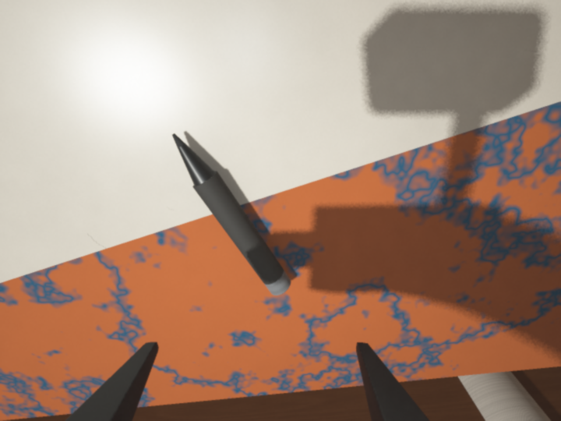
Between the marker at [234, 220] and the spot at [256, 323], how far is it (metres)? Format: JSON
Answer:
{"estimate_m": 0.098}
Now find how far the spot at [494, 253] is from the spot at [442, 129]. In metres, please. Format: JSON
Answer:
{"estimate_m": 0.100}
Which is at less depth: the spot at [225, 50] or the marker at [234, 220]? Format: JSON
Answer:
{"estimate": "spot at [225, 50]"}
